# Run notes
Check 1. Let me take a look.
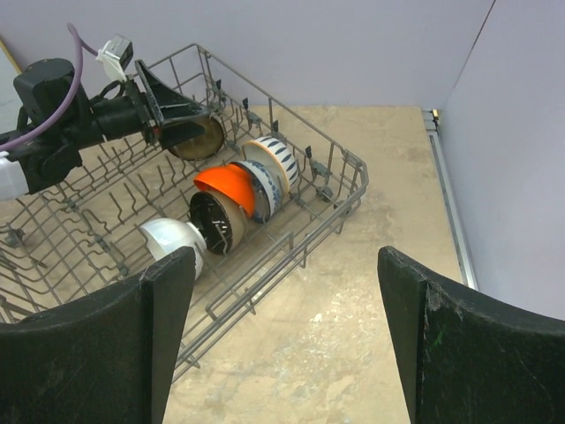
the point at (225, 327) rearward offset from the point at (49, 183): 11.2 centimeters
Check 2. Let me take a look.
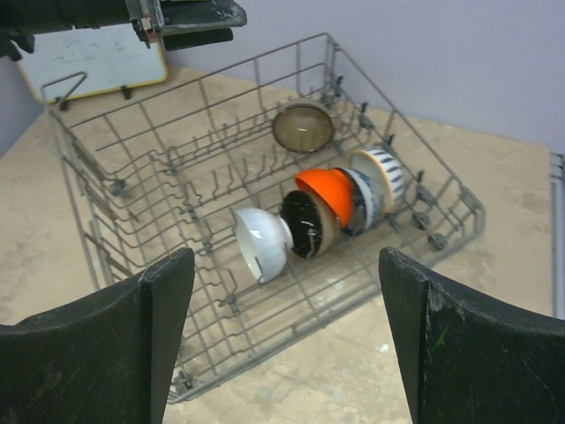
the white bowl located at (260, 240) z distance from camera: 49.0 centimeters
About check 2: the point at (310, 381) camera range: 51.9 centimeters
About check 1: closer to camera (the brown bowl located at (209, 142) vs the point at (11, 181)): The point at (11, 181)
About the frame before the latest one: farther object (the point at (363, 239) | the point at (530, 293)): The point at (363, 239)
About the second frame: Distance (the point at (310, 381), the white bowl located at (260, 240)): 22.7 centimeters
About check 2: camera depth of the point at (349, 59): 70.0 centimeters
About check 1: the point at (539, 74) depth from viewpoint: 47.4 centimeters
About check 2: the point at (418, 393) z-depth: 10.5 centimeters
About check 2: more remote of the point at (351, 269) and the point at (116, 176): The point at (116, 176)
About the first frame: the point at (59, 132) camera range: 42.9 centimeters
